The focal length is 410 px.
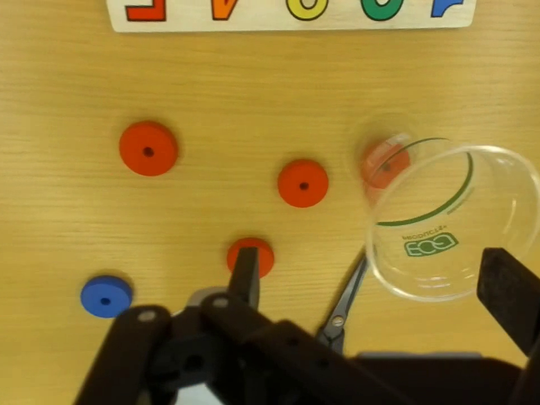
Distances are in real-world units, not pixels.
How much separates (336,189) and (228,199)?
0.269 feet

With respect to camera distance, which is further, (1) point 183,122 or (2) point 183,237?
(2) point 183,237

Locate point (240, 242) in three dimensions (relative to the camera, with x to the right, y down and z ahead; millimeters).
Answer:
(-23, 32, 328)

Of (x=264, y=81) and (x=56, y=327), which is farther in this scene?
(x=56, y=327)

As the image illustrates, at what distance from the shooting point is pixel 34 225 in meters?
0.309

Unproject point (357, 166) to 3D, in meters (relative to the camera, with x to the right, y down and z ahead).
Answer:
(0.066, -0.027, 0.306)

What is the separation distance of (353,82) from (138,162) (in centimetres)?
15.4

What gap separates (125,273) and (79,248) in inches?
1.55

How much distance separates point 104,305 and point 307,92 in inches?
9.06

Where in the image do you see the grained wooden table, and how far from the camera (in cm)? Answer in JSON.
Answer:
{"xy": [16, 100], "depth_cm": 26.6}

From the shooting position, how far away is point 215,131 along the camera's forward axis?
0.936ft

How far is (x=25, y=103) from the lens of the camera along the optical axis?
267 mm

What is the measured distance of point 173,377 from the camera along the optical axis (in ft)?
0.370

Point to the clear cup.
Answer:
(457, 223)

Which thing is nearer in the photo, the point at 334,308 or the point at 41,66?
the point at 41,66

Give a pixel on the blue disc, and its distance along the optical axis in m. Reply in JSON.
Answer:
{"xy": [108, 293], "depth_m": 0.333}

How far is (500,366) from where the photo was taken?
9.0 centimetres

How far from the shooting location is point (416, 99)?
0.285 metres

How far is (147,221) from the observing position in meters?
0.314

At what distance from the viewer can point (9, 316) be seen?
346 millimetres
